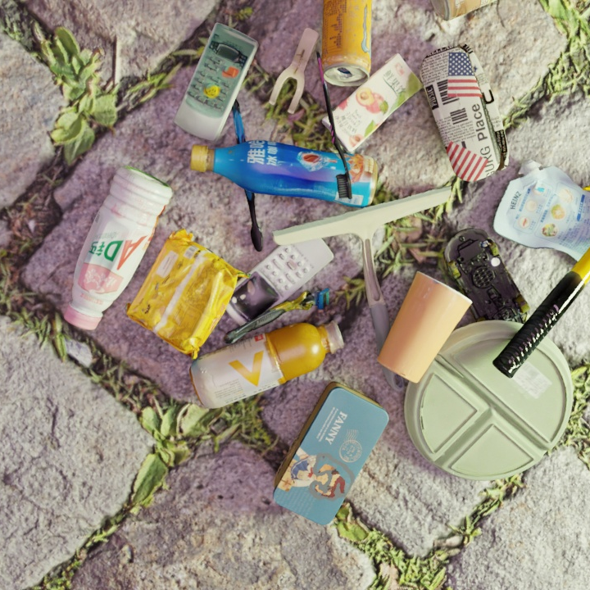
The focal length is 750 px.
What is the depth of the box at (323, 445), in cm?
96.2
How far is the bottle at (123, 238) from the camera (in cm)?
89.6
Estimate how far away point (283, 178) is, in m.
0.871
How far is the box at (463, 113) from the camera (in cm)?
92.2
